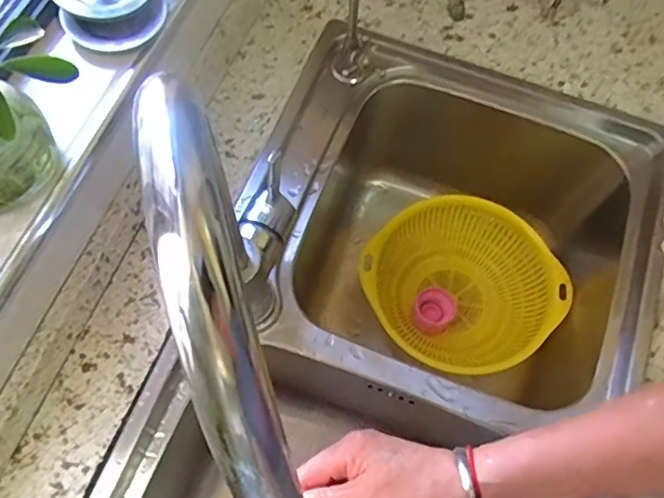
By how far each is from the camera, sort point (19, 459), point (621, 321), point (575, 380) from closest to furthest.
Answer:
point (19, 459) → point (621, 321) → point (575, 380)

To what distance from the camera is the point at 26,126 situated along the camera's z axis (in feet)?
1.294

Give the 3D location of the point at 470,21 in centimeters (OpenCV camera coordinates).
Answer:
(15.6, -25.7, 65.0)

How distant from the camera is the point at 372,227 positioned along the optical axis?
0.773 metres

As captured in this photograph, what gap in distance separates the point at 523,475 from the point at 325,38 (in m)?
0.478

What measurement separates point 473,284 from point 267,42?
384 millimetres

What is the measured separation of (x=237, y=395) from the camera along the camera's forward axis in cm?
16.9

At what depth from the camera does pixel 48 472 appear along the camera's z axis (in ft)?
1.501

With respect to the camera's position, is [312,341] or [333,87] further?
[333,87]

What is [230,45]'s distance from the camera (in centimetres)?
59.7

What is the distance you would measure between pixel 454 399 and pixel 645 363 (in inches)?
7.03

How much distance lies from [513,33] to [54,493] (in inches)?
25.04

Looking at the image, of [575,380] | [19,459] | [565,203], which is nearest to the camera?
[19,459]

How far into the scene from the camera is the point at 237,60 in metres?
0.610

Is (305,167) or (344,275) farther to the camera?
(344,275)

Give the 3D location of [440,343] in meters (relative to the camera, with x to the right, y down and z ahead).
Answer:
(0.132, 0.115, 0.698)

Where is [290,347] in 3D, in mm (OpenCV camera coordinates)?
(-37, 88, 513)

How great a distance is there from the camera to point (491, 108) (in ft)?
2.086

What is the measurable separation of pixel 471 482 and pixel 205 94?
0.436 metres

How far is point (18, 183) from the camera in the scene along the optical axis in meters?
0.405

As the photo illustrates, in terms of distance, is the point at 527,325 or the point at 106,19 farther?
the point at 527,325

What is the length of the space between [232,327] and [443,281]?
0.597 meters

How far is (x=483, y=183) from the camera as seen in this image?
0.731m
